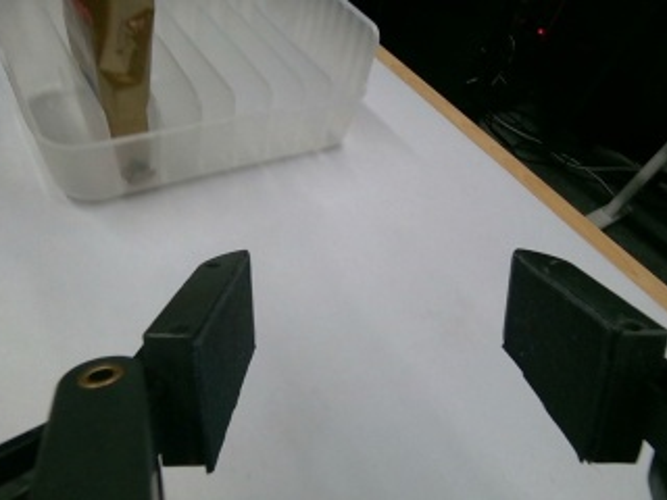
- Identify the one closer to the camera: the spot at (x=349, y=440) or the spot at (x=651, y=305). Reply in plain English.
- Of the spot at (x=349, y=440) and the spot at (x=651, y=305), the one in front from the camera's view is the spot at (x=349, y=440).
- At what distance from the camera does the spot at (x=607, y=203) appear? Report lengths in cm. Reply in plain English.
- The spot at (x=607, y=203) has a depth from the camera of 167.9cm.
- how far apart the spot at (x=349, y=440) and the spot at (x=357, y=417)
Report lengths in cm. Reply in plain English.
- The distance separating the spot at (x=349, y=440) and the spot at (x=357, y=417) is roughly 1.3cm.
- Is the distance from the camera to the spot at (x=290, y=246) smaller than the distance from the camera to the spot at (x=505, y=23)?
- yes
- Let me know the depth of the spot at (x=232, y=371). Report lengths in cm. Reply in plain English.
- From where the picture was taken, the spot at (x=232, y=371) is about 8.3cm away.
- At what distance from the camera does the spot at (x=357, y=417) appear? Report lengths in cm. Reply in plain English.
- The z-distance from the camera to the spot at (x=357, y=417) is 23.3cm.
